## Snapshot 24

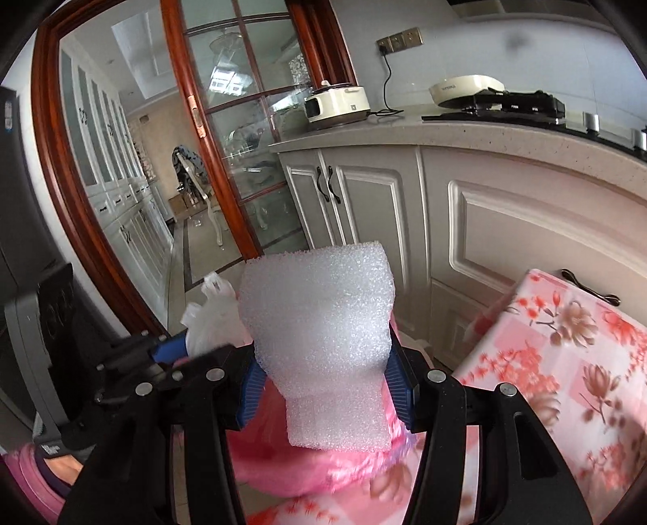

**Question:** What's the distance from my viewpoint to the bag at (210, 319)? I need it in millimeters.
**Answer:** 184 millimetres

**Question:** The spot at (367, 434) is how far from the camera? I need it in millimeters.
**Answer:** 100 millimetres

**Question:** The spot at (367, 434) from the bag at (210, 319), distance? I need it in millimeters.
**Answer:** 146 millimetres

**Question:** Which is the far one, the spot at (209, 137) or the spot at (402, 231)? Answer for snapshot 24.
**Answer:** the spot at (209, 137)

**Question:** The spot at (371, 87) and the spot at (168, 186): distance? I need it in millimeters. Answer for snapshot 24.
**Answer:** 4784 millimetres

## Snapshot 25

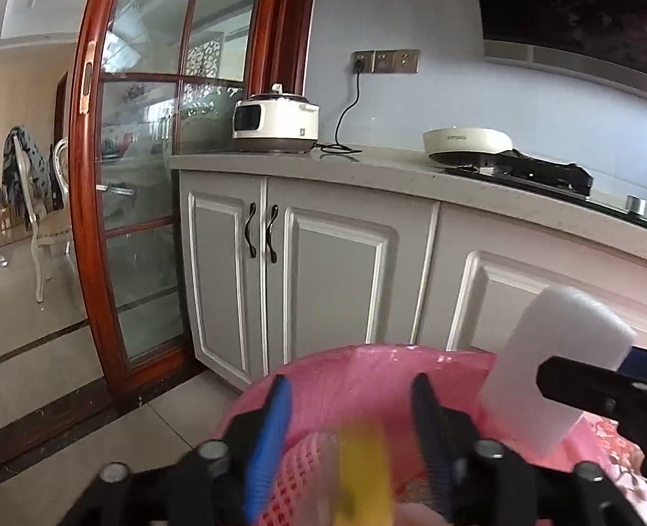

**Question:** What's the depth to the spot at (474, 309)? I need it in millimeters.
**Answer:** 528 millimetres

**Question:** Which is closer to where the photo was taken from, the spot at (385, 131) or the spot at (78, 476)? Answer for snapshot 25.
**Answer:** the spot at (78, 476)

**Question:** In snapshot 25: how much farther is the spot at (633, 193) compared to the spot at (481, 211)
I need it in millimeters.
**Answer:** 208 millimetres

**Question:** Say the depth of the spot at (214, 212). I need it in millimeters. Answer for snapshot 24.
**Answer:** 2256 millimetres

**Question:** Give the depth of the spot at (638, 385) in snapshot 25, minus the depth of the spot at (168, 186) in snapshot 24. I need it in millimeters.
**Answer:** -4137 millimetres

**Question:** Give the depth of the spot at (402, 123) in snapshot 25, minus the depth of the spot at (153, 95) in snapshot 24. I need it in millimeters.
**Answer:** -1737 millimetres

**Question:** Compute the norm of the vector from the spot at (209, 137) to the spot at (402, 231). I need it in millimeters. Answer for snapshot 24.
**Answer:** 940 millimetres

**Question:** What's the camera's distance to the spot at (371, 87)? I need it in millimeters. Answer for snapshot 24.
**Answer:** 1012 millimetres

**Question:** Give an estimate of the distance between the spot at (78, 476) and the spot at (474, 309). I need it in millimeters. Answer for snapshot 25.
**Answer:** 1134 millimetres

